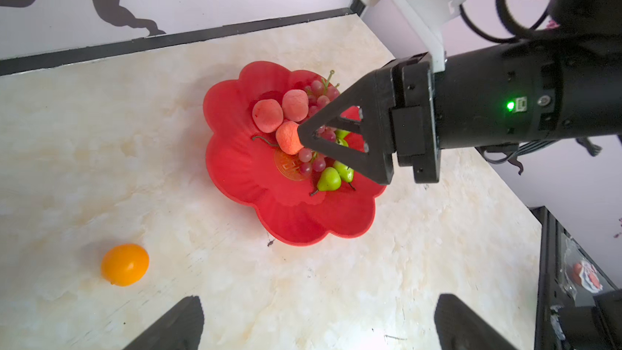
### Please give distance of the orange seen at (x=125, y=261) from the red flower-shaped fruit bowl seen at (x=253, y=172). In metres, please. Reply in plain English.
Straight-line distance, the orange seen at (x=125, y=261) to the red flower-shaped fruit bowl seen at (x=253, y=172): 0.155m.

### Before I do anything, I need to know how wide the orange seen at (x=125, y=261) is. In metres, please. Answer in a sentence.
The true width of the orange seen at (x=125, y=261) is 0.033m.

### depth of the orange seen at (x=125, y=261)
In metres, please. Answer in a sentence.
The scene depth at the orange seen at (x=125, y=261) is 0.202m.

